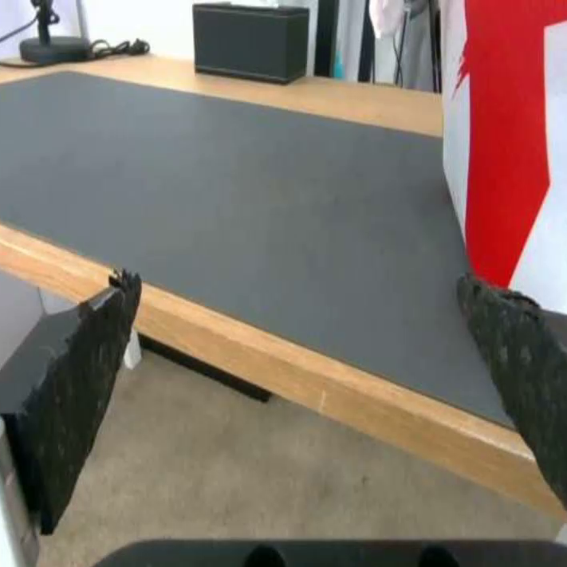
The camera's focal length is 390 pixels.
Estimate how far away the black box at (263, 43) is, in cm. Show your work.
Real size ≈ 22.8 cm
Edge pixels: (194, 40), (307, 46)
Apparent size = √((307 − 194)² + (46 − 40)²) = 113 px
Depth = focal length × real size ÷ apparent size = 390 × 22.8 ÷ 113 = 78.7 cm
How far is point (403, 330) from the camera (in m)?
0.268
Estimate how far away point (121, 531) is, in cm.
100.4
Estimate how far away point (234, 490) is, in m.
1.089
